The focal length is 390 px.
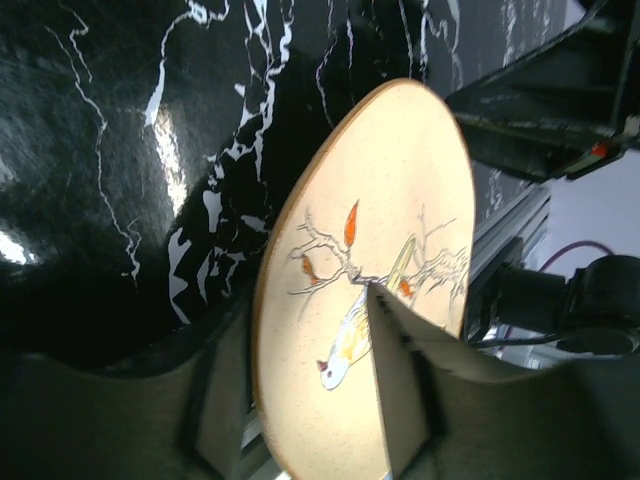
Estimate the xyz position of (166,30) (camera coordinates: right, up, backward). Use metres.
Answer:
(-0.045, 0.062, -0.111)

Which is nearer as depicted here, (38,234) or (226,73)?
(38,234)

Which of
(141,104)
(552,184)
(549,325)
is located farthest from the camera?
(552,184)

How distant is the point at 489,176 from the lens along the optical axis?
368 millimetres

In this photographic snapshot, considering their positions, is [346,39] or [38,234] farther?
[346,39]

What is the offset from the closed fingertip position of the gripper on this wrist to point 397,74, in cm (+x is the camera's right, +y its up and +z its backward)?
(4.4, 11.2, -6.3)

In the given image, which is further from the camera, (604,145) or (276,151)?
(604,145)

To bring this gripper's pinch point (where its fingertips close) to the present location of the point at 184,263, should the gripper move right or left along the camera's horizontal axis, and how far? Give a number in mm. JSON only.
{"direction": "left", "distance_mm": 43}

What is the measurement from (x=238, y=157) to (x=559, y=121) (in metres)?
0.17

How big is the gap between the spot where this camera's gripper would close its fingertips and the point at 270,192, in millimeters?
43

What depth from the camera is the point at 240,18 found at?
0.427ft

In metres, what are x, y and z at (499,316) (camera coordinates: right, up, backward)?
(0.184, -0.075, -0.401)

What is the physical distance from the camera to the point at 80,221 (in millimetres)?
102

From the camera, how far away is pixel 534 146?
249mm

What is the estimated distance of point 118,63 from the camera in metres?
0.10

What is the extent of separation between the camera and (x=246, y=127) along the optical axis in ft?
0.46

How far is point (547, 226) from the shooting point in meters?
0.65

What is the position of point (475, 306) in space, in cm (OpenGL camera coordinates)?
(14.3, -5.9, -36.2)

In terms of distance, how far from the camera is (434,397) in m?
0.07

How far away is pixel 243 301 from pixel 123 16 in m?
0.09

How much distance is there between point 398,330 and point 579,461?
0.06m

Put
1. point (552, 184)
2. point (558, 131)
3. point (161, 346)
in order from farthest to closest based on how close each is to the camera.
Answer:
point (552, 184) → point (558, 131) → point (161, 346)

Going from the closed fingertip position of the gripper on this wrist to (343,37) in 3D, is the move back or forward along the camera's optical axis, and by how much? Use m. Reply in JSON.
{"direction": "forward", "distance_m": 0.024}

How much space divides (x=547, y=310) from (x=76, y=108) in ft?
1.30

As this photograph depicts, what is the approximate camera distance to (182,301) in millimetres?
129

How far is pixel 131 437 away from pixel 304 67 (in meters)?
0.14
